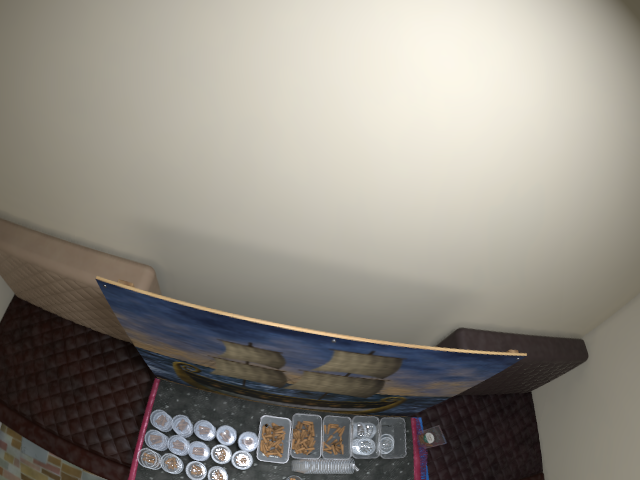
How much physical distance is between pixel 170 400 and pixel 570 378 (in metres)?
2.310

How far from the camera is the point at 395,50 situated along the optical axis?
1.778 ft

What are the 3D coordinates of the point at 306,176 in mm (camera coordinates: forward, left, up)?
(794, 35, 164)

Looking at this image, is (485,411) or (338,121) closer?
(338,121)

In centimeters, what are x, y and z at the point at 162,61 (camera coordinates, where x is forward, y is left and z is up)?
(56.8, 35.9, 40.7)

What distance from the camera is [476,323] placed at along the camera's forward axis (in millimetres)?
1310

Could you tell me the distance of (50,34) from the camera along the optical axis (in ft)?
1.527

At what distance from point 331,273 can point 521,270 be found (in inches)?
28.70

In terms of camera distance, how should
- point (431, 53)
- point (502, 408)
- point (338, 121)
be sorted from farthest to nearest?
1. point (502, 408)
2. point (338, 121)
3. point (431, 53)

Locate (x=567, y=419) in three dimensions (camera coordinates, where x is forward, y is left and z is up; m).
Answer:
(1.348, -1.622, -1.176)

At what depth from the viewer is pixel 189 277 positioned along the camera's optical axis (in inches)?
46.21

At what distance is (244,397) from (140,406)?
589 millimetres

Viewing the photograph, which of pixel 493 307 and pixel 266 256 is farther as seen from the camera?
pixel 493 307

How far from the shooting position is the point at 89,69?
56.0cm

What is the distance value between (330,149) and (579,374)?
2094mm

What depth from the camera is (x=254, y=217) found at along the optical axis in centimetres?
91.2

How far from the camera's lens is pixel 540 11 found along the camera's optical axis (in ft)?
1.353

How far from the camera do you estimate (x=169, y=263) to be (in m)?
1.117

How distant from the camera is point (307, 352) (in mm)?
688

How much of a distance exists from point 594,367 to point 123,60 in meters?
2.612

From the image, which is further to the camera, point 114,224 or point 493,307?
point 493,307

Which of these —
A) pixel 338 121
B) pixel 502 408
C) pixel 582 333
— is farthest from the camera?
pixel 502 408

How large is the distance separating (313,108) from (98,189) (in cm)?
76.6
